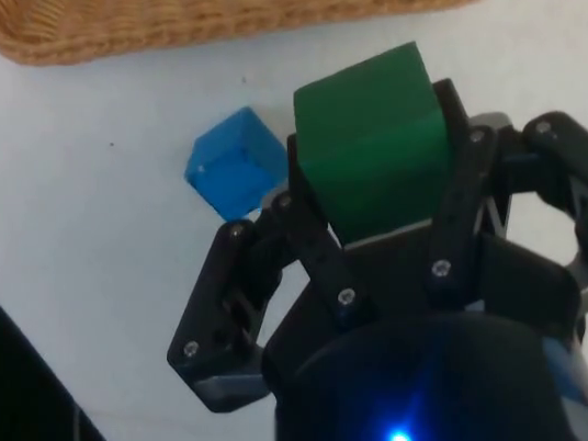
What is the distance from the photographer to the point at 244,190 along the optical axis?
0.451 meters

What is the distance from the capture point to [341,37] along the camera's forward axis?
43.2 centimetres

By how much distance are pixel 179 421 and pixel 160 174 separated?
31.8 centimetres

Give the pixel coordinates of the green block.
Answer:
(373, 142)

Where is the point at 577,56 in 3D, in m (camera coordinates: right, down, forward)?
(0.181, -0.104, 0.431)

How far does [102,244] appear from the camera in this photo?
554mm

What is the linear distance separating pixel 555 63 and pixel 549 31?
0.90 inches

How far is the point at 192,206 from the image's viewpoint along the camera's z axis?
52.4cm

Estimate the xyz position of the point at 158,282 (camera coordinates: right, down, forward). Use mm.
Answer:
(-118, 54, 579)

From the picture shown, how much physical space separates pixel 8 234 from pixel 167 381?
0.216 metres

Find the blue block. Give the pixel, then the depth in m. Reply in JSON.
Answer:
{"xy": [235, 165], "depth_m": 0.439}

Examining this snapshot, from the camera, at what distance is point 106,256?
56.3 centimetres

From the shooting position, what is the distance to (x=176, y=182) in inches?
20.11

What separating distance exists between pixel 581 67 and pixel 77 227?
1.286 ft

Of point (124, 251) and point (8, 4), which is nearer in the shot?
point (8, 4)

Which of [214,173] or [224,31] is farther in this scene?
[214,173]

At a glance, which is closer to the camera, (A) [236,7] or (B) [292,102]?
(A) [236,7]

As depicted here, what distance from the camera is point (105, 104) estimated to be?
1.548ft

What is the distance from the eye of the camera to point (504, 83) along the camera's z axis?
445 mm
